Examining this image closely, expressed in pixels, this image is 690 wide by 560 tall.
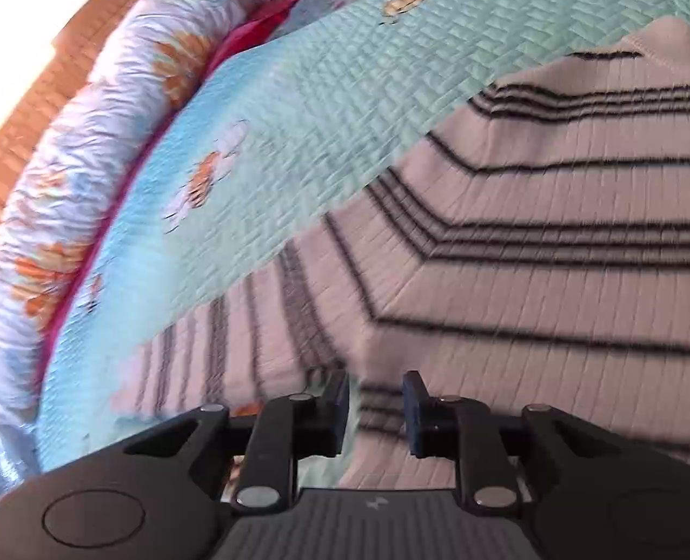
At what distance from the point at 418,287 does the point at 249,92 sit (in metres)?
0.539

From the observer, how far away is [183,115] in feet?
2.480

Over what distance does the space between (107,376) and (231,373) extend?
0.953 feet

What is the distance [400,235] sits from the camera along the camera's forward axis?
23.3 centimetres

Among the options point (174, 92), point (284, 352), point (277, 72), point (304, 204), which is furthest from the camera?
point (174, 92)

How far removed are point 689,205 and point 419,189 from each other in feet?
0.507

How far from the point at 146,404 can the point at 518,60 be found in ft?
1.467

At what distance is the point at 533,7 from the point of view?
26.7cm

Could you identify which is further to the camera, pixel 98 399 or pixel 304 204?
pixel 98 399

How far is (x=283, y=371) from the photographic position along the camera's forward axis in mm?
252

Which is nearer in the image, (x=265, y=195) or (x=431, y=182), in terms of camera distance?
(x=431, y=182)

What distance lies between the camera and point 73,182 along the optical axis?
2.184 feet

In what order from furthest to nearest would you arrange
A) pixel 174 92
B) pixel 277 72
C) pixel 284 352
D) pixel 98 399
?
1. pixel 174 92
2. pixel 277 72
3. pixel 98 399
4. pixel 284 352

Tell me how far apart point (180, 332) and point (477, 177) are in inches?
11.98

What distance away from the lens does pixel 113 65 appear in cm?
70.2

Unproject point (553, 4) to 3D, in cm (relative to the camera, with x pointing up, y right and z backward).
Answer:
(24.0, 17.2, -25.3)

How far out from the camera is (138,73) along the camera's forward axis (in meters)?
0.704

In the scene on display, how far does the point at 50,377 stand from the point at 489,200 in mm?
855

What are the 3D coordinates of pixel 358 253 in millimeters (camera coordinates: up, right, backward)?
(17, 9, -252)

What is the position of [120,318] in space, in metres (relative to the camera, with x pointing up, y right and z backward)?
(-0.052, -0.320, -0.511)

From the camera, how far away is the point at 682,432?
0.085m

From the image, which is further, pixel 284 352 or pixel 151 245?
pixel 151 245

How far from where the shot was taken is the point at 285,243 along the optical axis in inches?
12.52
